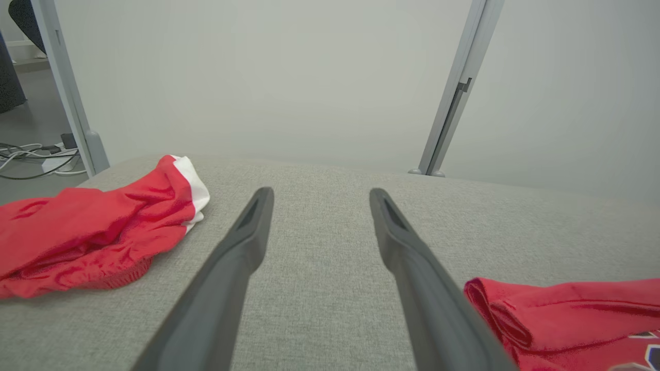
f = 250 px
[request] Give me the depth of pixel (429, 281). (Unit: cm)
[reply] about 6.5 cm
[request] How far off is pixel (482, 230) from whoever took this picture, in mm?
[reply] about 299 mm
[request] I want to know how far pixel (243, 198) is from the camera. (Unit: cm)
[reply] about 31.0 cm
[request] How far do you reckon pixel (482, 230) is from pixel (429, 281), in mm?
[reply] about 284 mm
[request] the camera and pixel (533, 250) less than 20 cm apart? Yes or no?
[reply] no
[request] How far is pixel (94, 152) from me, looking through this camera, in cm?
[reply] about 76.3 cm
